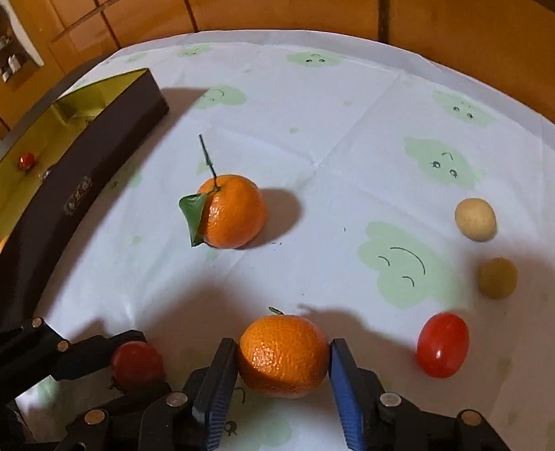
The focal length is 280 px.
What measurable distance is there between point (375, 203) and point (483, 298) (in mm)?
89

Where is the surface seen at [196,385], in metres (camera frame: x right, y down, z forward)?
(-0.028, 0.053, 0.080)

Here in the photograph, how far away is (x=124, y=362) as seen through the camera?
0.367ft

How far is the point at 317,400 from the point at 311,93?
241 millimetres

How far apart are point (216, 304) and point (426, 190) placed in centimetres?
15.1

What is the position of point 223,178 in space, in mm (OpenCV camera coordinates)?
(-29, -26, 148)

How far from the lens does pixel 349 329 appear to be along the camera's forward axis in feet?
0.43

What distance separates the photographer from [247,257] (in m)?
0.16

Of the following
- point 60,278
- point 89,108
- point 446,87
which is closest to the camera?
point 60,278

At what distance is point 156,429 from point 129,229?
0.513 ft

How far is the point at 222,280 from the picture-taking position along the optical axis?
152mm

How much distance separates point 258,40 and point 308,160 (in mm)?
277

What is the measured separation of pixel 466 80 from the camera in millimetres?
244

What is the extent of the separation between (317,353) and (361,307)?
0.156ft

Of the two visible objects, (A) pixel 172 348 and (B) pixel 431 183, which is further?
(B) pixel 431 183

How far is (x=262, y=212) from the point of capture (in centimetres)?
15.1

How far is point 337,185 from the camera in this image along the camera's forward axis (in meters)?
0.18

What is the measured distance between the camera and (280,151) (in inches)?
7.90

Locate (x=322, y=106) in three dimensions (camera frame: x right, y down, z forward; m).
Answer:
(0.038, -0.104, 0.226)

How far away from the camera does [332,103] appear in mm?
227

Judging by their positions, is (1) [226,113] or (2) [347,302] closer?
(2) [347,302]

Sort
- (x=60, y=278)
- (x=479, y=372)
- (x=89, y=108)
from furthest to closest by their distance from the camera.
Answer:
(x=89, y=108)
(x=60, y=278)
(x=479, y=372)

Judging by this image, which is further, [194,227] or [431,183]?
[431,183]
